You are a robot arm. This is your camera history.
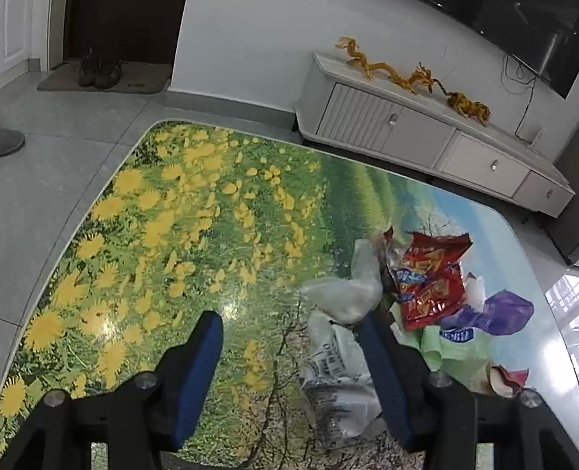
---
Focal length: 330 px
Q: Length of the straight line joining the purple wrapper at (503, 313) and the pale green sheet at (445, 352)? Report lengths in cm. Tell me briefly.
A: Close to 5.8 centimeters.
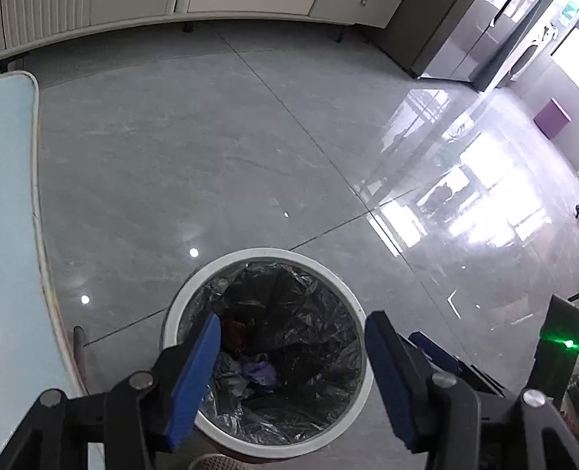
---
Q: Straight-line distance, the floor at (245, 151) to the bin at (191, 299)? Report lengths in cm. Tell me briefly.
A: That's roughly 57.5 centimeters.
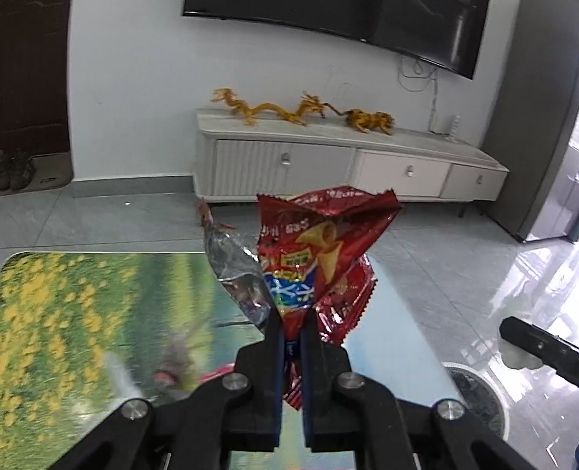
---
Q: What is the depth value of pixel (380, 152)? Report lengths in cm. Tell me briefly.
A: Around 134.9 centimeters.
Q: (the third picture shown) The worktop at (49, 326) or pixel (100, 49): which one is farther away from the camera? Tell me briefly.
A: The more distant is pixel (100, 49).
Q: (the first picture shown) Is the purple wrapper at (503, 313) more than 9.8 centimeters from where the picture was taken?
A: yes
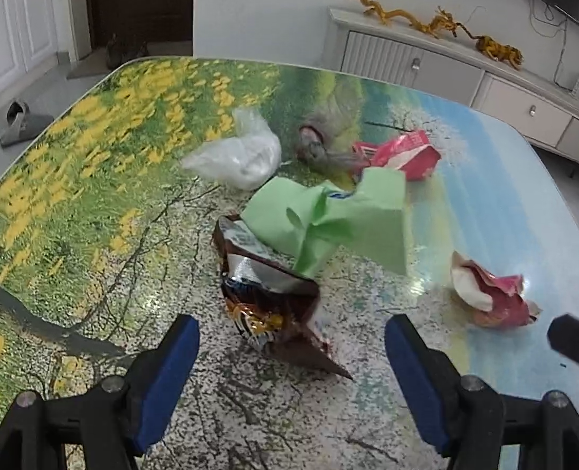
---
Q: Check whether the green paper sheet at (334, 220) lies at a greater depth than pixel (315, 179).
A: no
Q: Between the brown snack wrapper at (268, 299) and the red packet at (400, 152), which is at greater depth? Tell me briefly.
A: The red packet is farther.
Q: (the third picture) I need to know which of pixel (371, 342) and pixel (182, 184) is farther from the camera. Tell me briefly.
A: The farther one is pixel (182, 184).
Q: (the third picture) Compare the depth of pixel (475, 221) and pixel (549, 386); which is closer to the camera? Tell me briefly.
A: That would be pixel (549, 386).
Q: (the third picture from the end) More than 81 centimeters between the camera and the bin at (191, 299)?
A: no
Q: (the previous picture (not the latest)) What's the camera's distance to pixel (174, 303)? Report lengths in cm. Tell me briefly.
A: Its depth is about 35.9 centimeters.
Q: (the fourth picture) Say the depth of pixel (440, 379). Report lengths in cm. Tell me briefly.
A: Maybe 7.4 centimeters.
